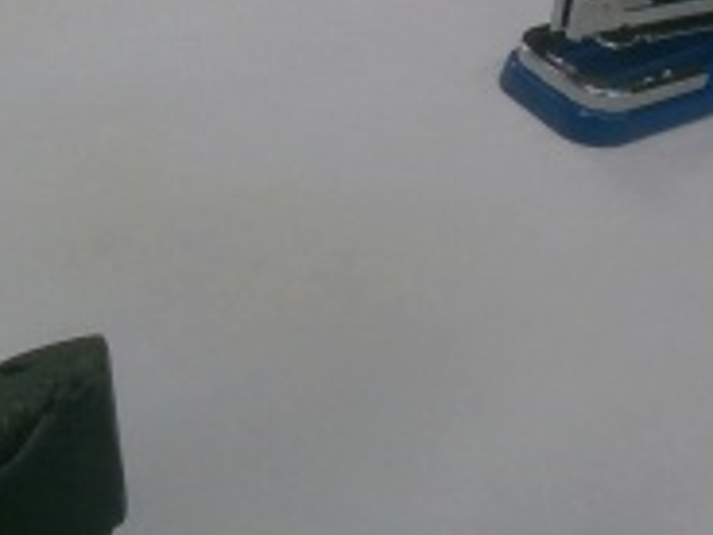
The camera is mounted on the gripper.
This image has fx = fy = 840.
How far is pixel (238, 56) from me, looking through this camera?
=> 0.314 metres
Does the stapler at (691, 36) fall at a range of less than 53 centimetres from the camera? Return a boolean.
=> true
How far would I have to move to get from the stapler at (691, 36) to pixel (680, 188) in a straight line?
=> 0.066 metres
